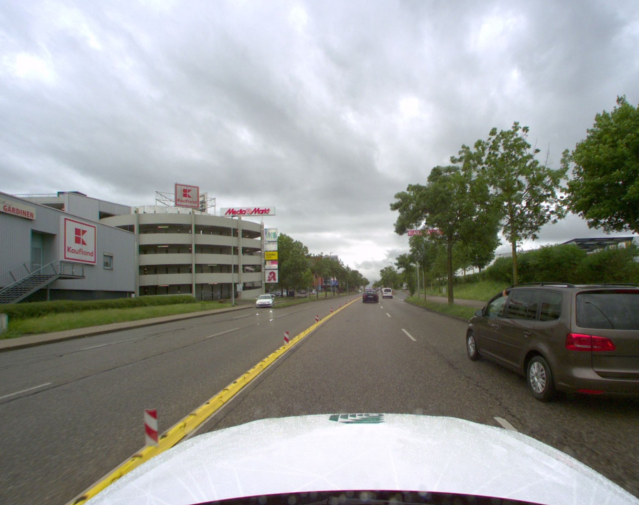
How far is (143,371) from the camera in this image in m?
6.93

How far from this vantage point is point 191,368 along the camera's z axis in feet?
22.7

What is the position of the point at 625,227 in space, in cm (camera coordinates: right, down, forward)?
(2139, -177, 2150)

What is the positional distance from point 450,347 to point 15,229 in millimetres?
33885

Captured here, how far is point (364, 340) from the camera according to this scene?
9.54 m

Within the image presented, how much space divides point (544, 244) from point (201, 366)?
2681 cm

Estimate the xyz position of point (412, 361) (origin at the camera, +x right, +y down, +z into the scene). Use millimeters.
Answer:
(1965, 2256, 6620)

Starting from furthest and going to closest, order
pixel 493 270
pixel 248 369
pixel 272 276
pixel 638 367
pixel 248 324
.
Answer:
pixel 272 276, pixel 493 270, pixel 248 324, pixel 248 369, pixel 638 367

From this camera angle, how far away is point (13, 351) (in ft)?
39.2

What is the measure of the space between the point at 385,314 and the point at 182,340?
1151 centimetres

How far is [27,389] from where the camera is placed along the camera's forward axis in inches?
246

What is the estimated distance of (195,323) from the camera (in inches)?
762

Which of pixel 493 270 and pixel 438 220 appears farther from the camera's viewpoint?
pixel 493 270

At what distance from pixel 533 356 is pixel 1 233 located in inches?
1393

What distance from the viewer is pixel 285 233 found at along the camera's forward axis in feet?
245

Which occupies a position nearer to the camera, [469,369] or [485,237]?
[469,369]

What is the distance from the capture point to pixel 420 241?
101 feet

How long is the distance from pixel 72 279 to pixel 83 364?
3037 cm

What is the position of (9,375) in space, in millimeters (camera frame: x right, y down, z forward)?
(-6657, 2662, 7724)

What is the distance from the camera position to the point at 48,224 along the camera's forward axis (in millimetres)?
31715

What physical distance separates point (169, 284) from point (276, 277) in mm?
18142

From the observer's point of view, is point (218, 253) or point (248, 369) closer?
point (248, 369)

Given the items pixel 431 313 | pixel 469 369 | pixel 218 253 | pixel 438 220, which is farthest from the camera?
pixel 218 253
